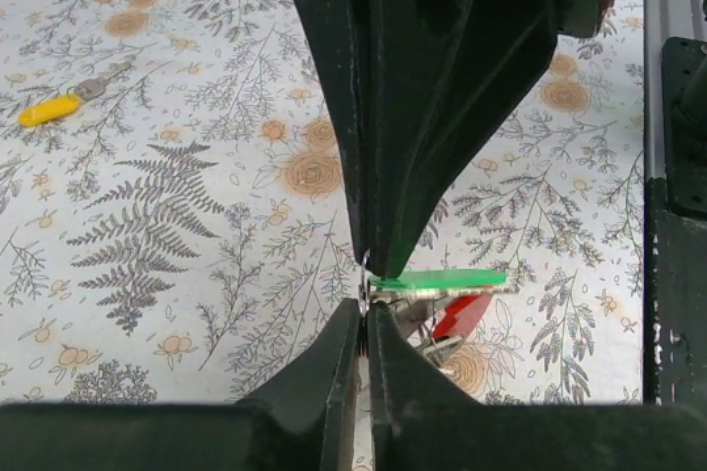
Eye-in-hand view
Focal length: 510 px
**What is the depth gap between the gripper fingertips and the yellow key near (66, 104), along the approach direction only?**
The yellow key near (66, 104): 26.7 centimetres.

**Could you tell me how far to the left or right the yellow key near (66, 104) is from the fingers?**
24.4 centimetres left, more or less.

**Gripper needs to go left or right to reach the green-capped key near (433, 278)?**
Should be right.

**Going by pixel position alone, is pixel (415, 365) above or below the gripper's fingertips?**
In the photo, pixel (415, 365) is below the gripper's fingertips.

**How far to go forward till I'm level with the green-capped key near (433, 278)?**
Around 1.6 centimetres forward.

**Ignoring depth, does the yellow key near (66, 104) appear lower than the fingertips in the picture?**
No.

